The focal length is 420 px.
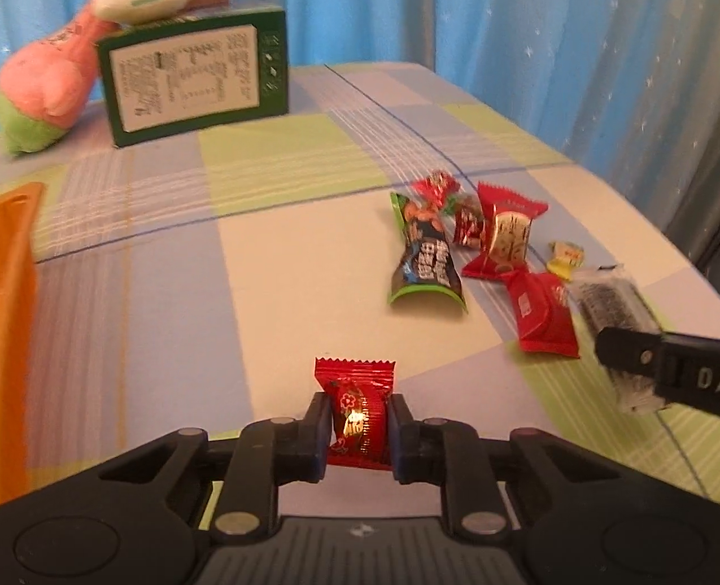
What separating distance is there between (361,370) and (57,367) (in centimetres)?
19.0

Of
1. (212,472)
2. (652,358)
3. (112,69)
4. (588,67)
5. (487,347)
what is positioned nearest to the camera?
(212,472)

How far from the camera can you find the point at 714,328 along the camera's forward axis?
258 millimetres

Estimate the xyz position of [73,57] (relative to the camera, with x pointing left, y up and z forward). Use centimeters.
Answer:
(35.7, 29.6, 37.3)

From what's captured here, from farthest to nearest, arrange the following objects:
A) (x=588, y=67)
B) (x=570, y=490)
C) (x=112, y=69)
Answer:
(x=588, y=67), (x=112, y=69), (x=570, y=490)

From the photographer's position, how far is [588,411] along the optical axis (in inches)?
8.22

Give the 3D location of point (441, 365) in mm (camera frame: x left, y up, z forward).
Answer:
(-45, -40, 229)

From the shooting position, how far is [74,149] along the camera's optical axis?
0.396m

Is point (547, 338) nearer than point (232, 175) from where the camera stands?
Yes

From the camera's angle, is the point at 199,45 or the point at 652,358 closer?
the point at 652,358

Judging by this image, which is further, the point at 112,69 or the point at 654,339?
the point at 112,69

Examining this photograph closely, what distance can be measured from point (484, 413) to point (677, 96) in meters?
1.027

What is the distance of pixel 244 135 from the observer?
1.344ft

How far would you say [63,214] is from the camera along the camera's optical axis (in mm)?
306

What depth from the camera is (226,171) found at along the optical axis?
0.356 meters

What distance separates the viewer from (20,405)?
16.8cm

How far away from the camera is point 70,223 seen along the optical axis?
298mm

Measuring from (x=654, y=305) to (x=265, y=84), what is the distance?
0.437 meters

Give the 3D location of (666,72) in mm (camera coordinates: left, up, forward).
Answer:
(-727, 528, 700)

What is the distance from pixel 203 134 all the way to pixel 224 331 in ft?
0.911

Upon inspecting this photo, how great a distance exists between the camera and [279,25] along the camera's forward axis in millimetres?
377

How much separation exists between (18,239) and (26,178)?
0.870 feet

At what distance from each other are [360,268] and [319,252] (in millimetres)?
31
